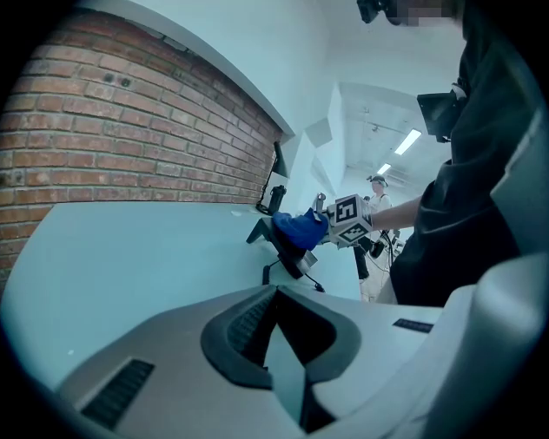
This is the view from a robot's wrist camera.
How far into the scene is pixel (198, 294), counting from the camera? Use cm. Approximately 18cm
Estimate the true distance between pixel (198, 294) and pixel (314, 227). Use cm. Approximately 28cm
I need to know which is nearer the camera, pixel (314, 180) or pixel (199, 192). Pixel (199, 192)
camera to pixel (204, 246) distance pls
Use cm. Approximately 31cm
Quick one: depth of pixel (314, 227)? Use cm. Approximately 31cm
Say whether pixel (192, 131) is located less than 80cm from the camera that shot this. (Y/N) Y
depth of pixel (395, 194)
Use cm. Approximately 458cm
Based on this photo, what's the distance between pixel (314, 180) and pixel (395, 194)? Use cm. Approximately 519cm
